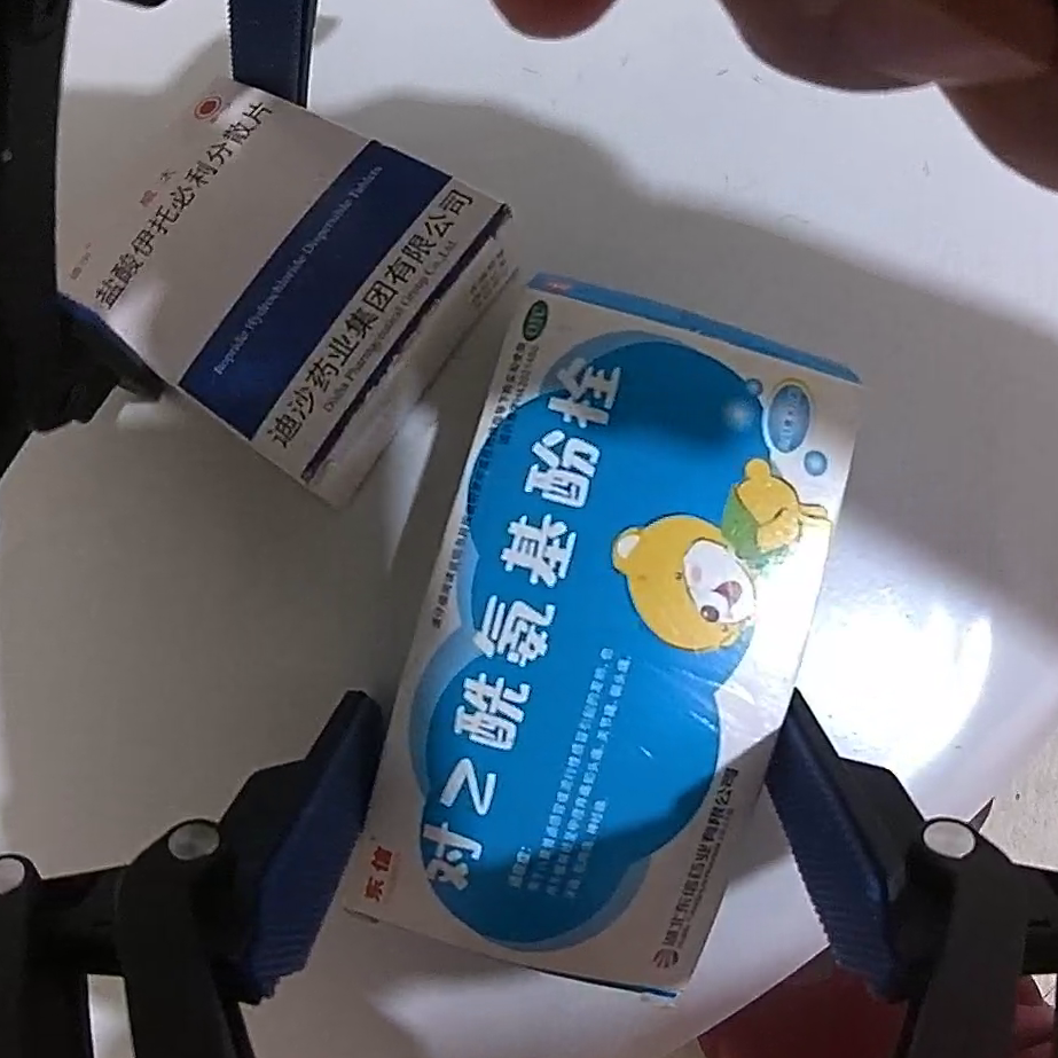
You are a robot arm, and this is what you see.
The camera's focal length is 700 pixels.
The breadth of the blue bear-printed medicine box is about 2.3 inches.
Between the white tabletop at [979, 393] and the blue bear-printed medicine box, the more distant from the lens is the white tabletop.
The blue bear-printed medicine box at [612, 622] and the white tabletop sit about 4.0 inches from each other.
